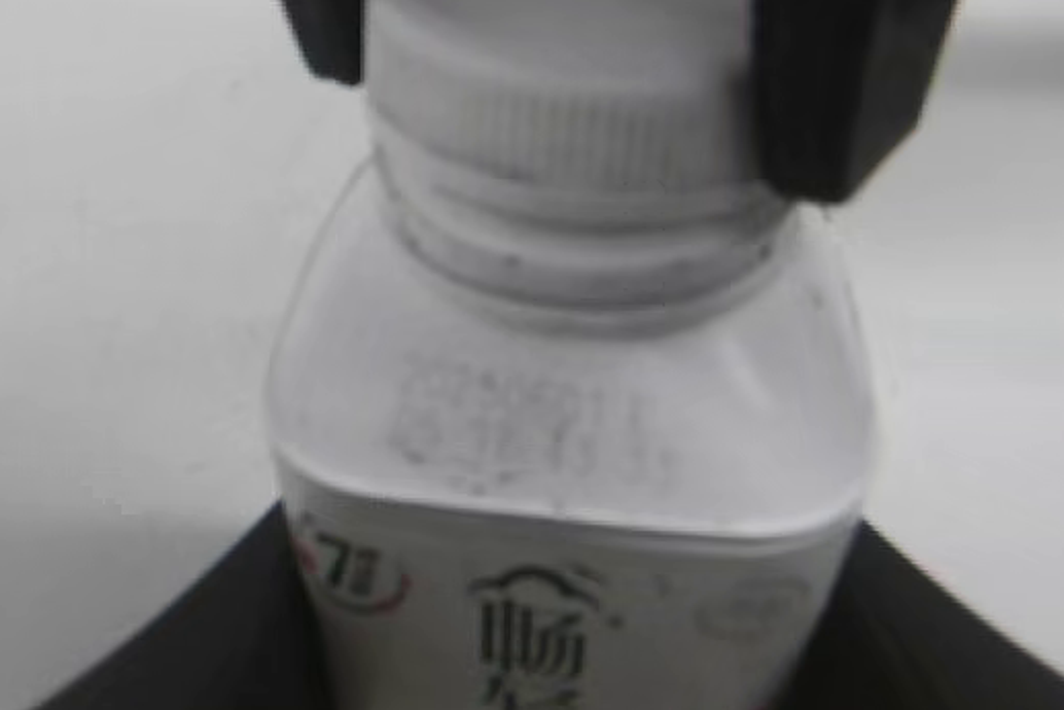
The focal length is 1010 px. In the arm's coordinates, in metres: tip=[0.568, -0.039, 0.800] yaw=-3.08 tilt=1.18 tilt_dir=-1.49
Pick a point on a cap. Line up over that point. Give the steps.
Cap: pixel (566, 52)
Spot straight below the gripper: (556, 543)
Gap right in the picture ≈ 0.003 m
Gap up in the picture ≈ 0.000 m
Picture right, in the arm's axes = (cos(yaw), sin(yaw)) = (cos(-3.08), sin(-3.08)) = (-0.998, -0.062)
Picture up, in the arm's axes = (-sin(yaw), cos(yaw)) = (0.062, -0.998)
Move = gap right × picture right + gap up × picture up = 0.003 × (-0.998, -0.062) + 0.000 × (0.062, -0.998) = (-0.003, 0.000) m
Target = tip + move = (0.568, -0.039) + (-0.003, 0.000) = (0.565, -0.039) m
Distance to move = √((-0.003)² + 0.000²) = 0.003 m
Lined up before moving (within 0.02 m)? 0.003 < 0.02, so yes
